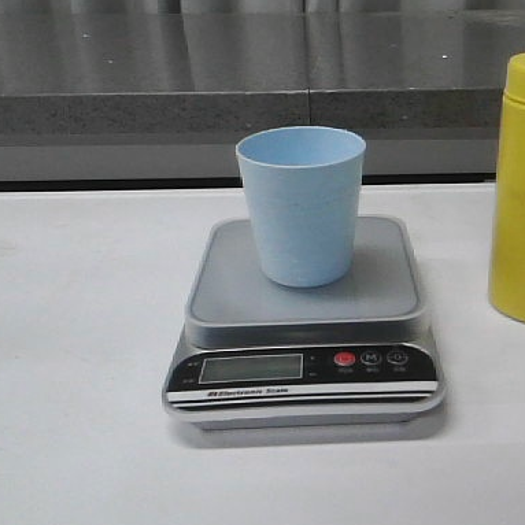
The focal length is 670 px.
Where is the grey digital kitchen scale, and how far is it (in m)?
(257, 351), 0.377 m
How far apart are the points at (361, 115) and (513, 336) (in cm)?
29.4
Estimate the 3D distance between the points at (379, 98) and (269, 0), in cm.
65.8
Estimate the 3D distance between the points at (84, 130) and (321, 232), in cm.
36.0
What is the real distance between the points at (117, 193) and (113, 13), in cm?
74.2
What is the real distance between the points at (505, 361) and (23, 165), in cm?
51.6
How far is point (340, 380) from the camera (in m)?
0.35
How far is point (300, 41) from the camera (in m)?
1.22
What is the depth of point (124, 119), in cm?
63.1
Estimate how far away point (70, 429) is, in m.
0.35
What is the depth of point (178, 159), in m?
0.66
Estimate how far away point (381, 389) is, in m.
0.35
